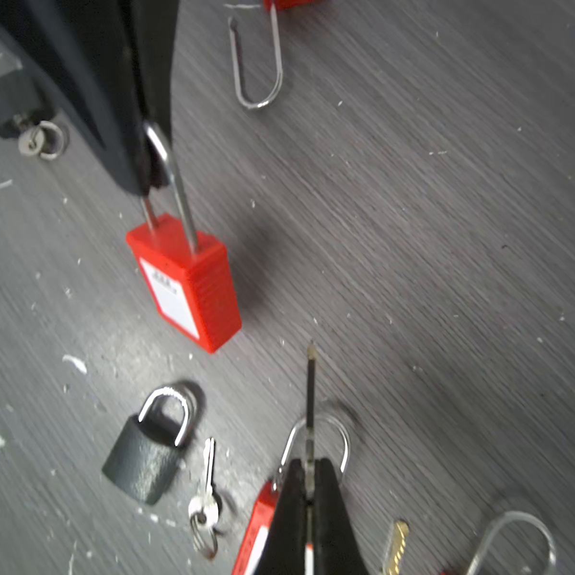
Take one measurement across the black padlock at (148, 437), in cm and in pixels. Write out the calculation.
Physical size ≈ 3.2 cm
Endpoints: (124, 425), (183, 456)
Size in the image = √((183 − 124)² + (456 − 425)²) = 67 px
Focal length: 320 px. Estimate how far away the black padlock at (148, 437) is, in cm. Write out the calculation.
Depth = focal length × physical size / size in the image = 320 × 3.2 / 67 = 15.3 cm
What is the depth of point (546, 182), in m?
0.16
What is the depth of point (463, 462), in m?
0.15
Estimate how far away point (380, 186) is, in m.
0.17
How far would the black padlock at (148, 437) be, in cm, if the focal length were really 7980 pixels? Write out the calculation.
Depth = focal length × physical size / size in the image = 7980 × 3.2 / 67 = 381.1 cm
